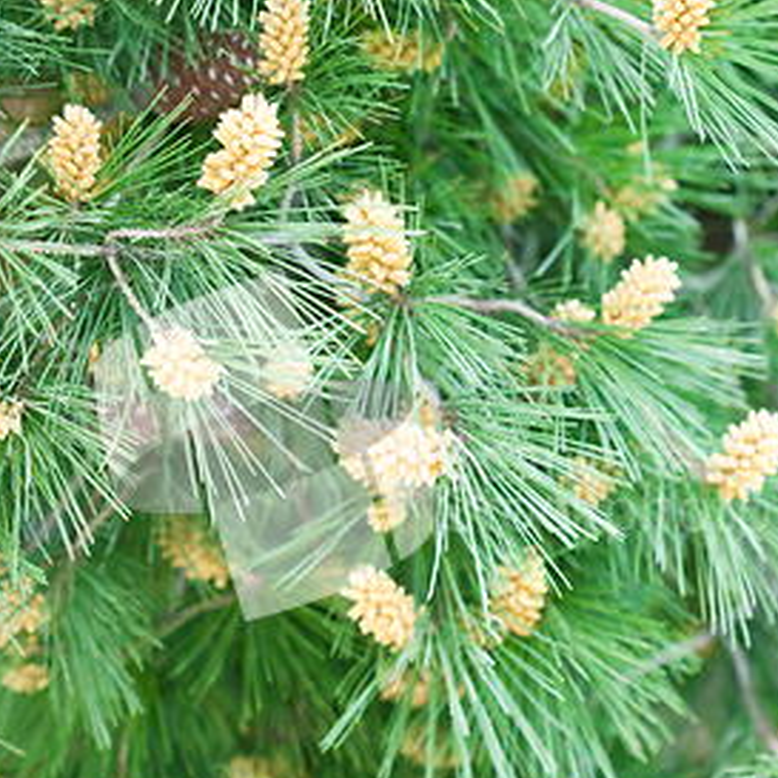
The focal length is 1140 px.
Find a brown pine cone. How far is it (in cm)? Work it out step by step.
Position in the image: (212, 78)
Opposite edges: (161, 109), (255, 49)
Apparent size = sqrt((255 - 161)^2 + (109 - 49)^2) = 112 px
Actual size: about 4.4 cm
Depth = focal length * actual size / apparent size = 1140 * 4.4 / 112 = 44.8 cm
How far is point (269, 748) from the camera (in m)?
0.592
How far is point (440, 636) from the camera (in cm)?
45.5
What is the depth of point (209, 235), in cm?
38.9
